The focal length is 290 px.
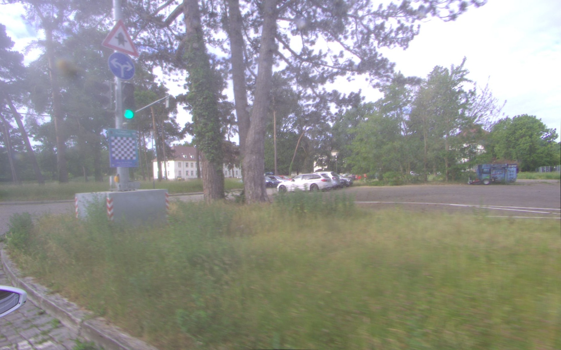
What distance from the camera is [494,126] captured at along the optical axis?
26.3 meters

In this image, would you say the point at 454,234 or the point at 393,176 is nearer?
the point at 454,234

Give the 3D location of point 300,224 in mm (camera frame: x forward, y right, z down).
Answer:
(6236, 427, 926)

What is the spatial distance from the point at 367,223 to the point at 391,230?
0.91 metres

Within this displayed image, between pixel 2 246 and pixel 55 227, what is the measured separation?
5.51 feet

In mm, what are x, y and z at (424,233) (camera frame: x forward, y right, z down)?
(5153, 2576, 926)

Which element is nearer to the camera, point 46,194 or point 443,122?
point 46,194

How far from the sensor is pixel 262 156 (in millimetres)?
9788

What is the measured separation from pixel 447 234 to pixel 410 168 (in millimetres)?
24544

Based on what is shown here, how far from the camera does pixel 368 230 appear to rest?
5.64 meters

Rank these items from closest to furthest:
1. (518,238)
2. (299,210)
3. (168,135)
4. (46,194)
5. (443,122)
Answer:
(518,238) → (299,210) → (46,194) → (443,122) → (168,135)

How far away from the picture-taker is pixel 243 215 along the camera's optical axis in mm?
7179

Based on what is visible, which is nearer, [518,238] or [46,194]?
[518,238]

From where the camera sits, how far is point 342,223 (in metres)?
6.34

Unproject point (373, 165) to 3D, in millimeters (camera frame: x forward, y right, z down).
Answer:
(27000, 8738, -1376)

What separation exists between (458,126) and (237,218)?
22.1 m

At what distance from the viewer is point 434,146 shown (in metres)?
24.5

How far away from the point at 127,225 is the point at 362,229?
443 centimetres

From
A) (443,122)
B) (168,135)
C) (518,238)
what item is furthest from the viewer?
(168,135)

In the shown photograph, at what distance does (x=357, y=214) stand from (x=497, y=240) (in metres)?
3.03

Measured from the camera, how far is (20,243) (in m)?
4.90

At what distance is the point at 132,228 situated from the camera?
17.6ft

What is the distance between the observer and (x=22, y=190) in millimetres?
21588
